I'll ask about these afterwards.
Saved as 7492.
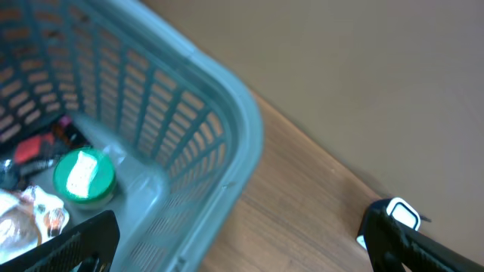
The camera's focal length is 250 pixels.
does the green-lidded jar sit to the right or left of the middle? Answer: left
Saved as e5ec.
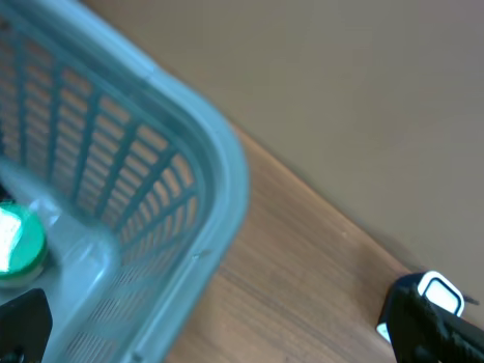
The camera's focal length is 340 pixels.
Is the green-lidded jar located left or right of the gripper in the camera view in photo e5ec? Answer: left
